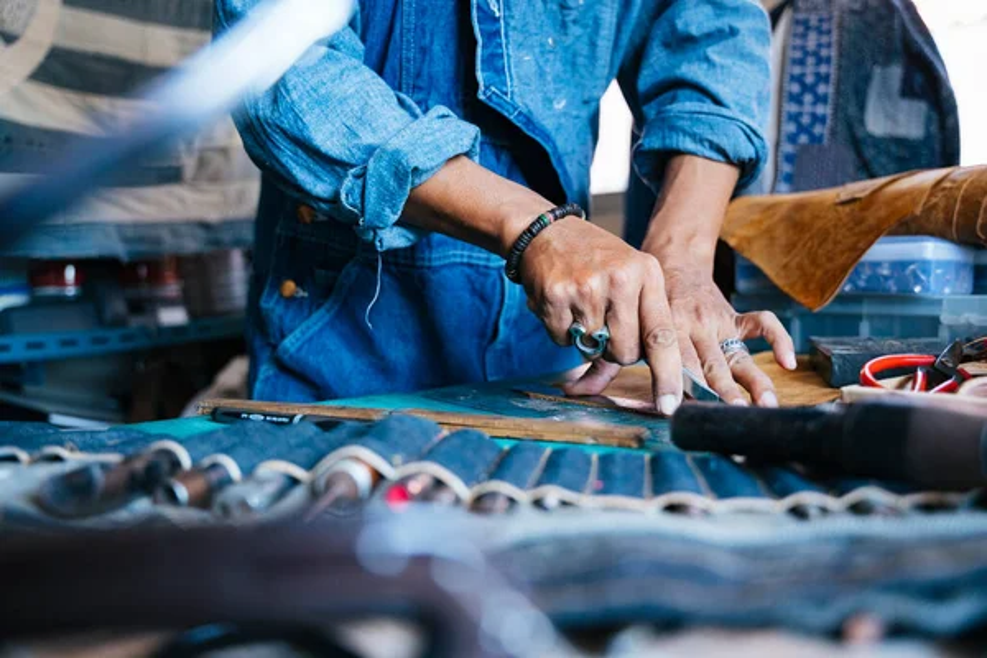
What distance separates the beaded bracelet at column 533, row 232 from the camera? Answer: 32.9 in.
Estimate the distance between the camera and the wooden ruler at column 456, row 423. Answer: 30.8 in.
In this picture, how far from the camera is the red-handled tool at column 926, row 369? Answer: 34.2 in.
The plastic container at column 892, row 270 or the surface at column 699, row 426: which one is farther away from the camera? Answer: The plastic container at column 892, row 270.
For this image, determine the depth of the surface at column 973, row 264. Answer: 46.5 in.
